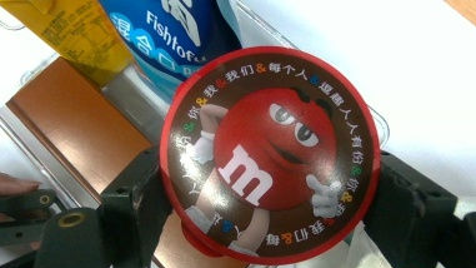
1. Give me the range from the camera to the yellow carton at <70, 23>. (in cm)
17.1 cm
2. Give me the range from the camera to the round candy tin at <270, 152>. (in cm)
8.3 cm
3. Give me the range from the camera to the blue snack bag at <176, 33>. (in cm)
11.2 cm
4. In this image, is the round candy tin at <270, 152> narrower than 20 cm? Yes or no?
yes
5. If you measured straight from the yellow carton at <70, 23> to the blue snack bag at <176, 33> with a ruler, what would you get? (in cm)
10.5 cm
